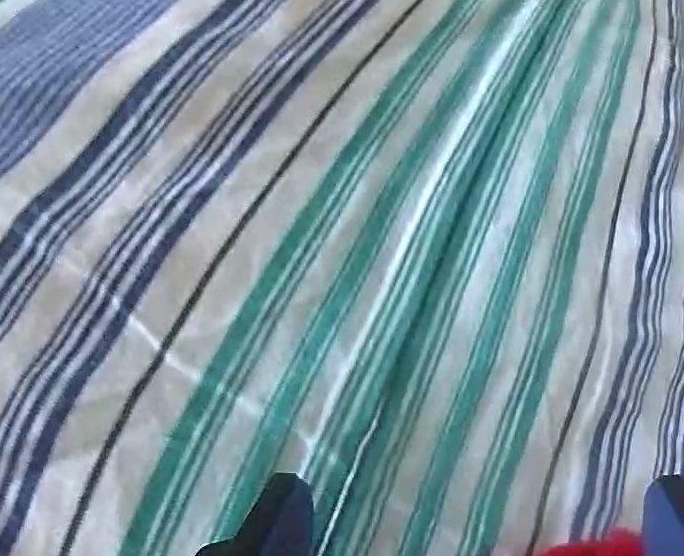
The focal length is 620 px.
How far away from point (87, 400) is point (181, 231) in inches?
2.10

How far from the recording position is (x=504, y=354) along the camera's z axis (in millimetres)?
183

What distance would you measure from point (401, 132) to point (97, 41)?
0.112 meters

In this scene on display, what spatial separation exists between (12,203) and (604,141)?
0.227 meters

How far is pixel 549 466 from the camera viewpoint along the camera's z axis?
0.171m

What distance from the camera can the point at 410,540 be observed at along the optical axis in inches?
5.91

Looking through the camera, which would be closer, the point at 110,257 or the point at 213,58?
the point at 110,257

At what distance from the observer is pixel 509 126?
0.759ft

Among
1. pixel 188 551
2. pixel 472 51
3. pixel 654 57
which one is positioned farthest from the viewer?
pixel 654 57

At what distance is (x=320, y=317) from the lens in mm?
172

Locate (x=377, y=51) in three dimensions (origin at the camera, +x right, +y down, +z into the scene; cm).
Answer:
(1.1, -8.6, 22.5)

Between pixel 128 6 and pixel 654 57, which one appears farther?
pixel 654 57

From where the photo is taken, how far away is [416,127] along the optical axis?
215mm

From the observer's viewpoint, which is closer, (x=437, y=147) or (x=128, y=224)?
(x=128, y=224)

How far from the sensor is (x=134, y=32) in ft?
0.637

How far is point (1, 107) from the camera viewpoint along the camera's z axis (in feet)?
0.555

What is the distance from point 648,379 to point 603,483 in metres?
0.045

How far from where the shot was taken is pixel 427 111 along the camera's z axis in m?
0.220

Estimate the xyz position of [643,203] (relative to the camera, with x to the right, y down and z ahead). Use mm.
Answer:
(125, -33, 236)

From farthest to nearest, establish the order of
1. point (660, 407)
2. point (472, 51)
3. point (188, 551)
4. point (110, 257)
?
point (472, 51), point (660, 407), point (110, 257), point (188, 551)

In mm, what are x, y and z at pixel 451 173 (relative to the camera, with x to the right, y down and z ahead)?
(37, -37, 211)

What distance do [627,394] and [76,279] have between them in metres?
0.176

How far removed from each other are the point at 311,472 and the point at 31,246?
97mm
